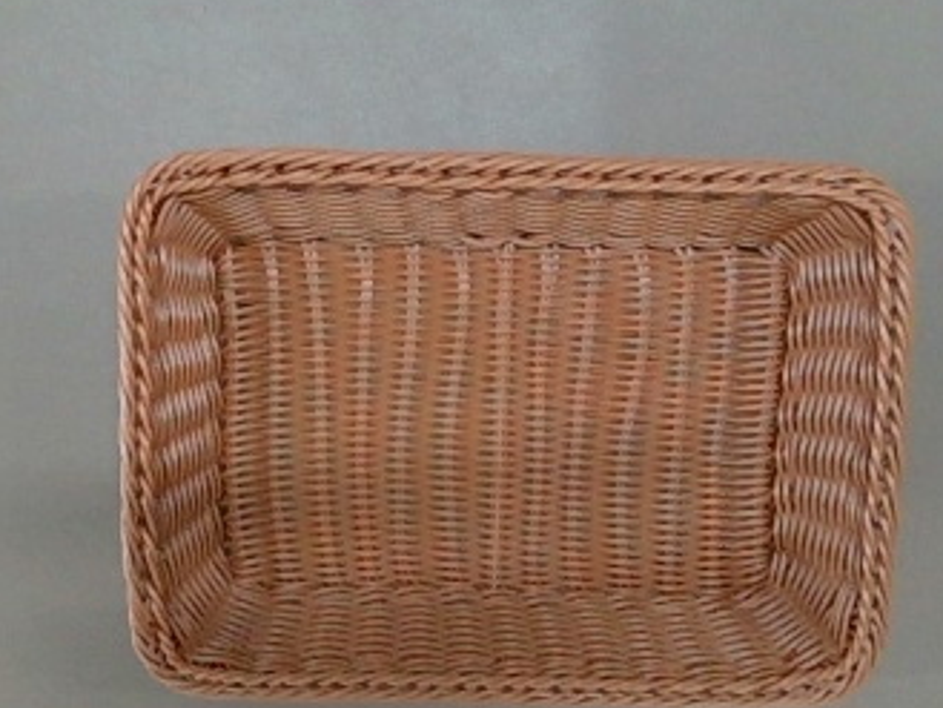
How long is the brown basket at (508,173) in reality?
34.0 cm

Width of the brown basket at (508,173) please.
23.8 cm

